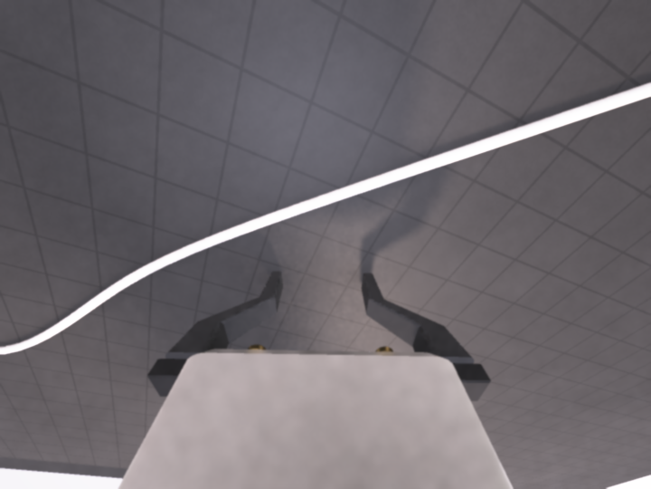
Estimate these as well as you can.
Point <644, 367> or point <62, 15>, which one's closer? point <62, 15>
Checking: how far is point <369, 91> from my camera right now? 7.6 cm
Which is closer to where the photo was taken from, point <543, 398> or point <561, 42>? point <561, 42>
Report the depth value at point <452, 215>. 10.0 cm
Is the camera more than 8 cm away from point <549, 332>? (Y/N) Y
